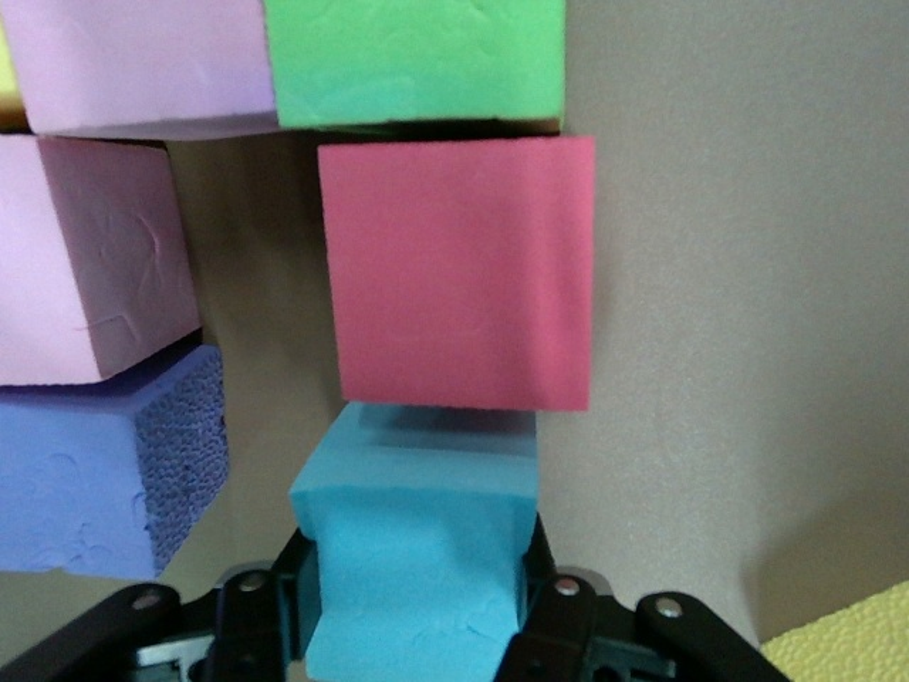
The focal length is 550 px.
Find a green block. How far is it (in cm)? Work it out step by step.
Pixel: (355, 63)
Endpoints: (271, 63), (563, 63)
Span in pixels = 563 - 271 = 292 px
Physical span ≈ 5.8 cm
Distance from the camera = focal length · physical span / span in pixels = 550 · 5.8 / 292 = 10.9 cm
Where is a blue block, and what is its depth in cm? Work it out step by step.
Pixel: (415, 498)
Endpoints: (316, 542), (529, 542)
Span in pixels = 529 - 316 = 213 px
Physical span ≈ 5.2 cm
Distance from the camera = focal length · physical span / span in pixels = 550 · 5.2 / 213 = 13.4 cm
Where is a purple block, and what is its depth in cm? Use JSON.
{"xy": [162, 70], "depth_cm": 11.6}
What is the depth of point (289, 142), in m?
0.175
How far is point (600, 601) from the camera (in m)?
0.114
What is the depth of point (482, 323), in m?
0.123
